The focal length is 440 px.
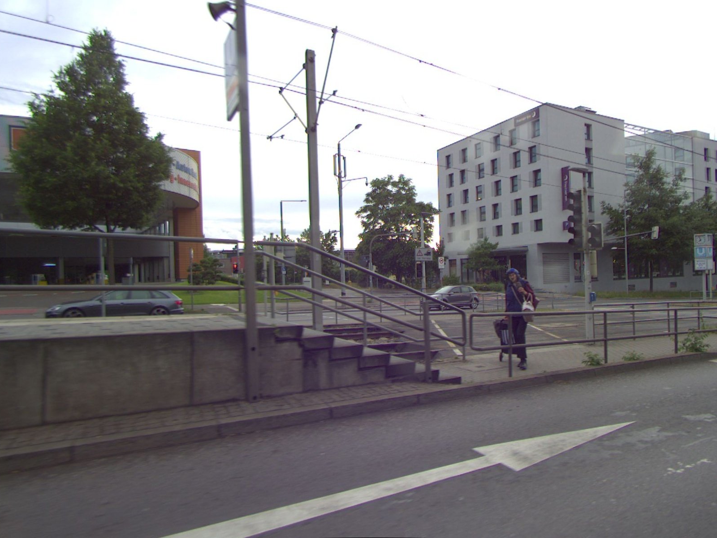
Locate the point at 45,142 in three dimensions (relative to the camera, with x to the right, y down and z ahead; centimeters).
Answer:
(-1436, -557, 2096)

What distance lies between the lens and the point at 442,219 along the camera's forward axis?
222 ft

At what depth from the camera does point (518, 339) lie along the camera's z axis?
763 centimetres

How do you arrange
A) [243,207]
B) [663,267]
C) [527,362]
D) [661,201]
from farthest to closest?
[663,267], [661,201], [527,362], [243,207]

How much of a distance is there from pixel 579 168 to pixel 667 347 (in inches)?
170

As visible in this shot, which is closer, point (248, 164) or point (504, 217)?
point (248, 164)

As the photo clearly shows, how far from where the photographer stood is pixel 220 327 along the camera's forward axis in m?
4.68

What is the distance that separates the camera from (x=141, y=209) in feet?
77.3

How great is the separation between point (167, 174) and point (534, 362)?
2331cm

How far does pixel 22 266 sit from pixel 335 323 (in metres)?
89.9

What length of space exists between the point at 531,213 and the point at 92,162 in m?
45.4

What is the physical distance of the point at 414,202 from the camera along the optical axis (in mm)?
54418

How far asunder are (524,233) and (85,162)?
151 ft

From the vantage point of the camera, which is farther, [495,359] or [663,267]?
[663,267]

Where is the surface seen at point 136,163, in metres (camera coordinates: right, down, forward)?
(-11.17, -5.08, 22.74)

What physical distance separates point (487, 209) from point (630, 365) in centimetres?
5400

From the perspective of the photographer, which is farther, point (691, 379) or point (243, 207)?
point (691, 379)

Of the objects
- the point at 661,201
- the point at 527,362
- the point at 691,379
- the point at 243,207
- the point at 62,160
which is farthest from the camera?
the point at 661,201

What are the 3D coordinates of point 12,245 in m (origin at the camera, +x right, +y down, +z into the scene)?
(-47.64, -3.11, 63.06)

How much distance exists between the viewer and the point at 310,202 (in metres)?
11.2

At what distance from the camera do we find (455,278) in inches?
2094

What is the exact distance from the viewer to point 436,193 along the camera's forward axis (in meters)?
68.8

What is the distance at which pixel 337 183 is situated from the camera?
30790mm
